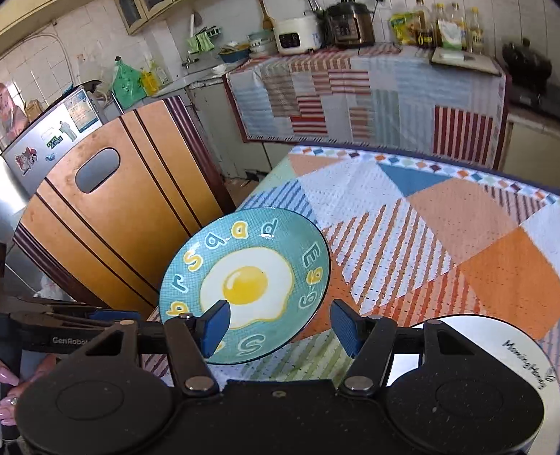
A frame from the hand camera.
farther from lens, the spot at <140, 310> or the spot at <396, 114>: The spot at <396, 114>.
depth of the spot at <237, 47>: 1441 millimetres.
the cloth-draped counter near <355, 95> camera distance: 1044 millimetres.
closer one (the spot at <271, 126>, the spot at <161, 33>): The spot at <271, 126>.
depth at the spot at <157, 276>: 516 millimetres.
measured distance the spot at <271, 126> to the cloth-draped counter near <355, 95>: 541 millimetres.
